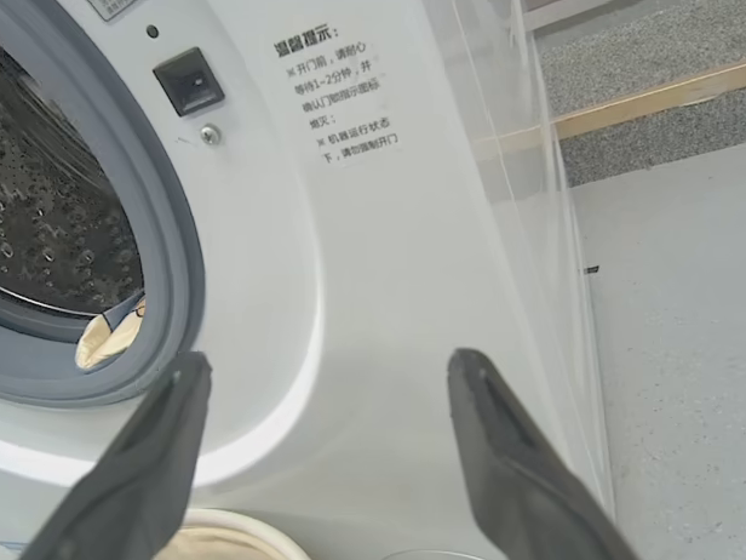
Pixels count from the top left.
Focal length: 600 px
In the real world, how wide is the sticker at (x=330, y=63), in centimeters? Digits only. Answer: 3.3
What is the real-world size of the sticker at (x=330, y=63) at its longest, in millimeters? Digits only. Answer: 49
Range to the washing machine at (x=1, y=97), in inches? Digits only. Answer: 24.6
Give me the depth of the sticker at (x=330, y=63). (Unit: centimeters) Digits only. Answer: 20.0
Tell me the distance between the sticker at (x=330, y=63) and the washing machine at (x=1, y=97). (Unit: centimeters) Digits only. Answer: 56.0
